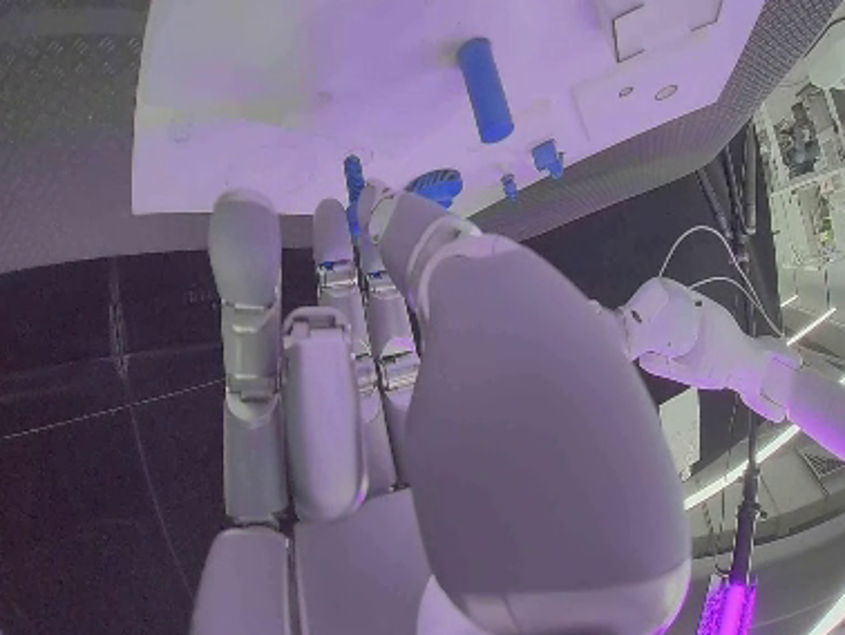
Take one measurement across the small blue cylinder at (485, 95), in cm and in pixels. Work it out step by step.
Actual span ~ 4.3 cm
Edge pixels: (470, 42), (499, 140)
Apparent span = sqrt((499 - 470)**2 + (140 - 42)**2) = 102 px
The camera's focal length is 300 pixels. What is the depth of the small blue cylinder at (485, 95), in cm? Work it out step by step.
Depth = focal length * actual span / apparent span = 300 * 4.3 / 102 = 12.6 cm
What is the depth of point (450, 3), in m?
0.106
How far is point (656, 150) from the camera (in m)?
0.358
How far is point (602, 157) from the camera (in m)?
0.344
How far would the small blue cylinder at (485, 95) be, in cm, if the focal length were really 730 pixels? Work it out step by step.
Depth = focal length * actual span / apparent span = 730 * 4.3 / 102 = 30.8 cm
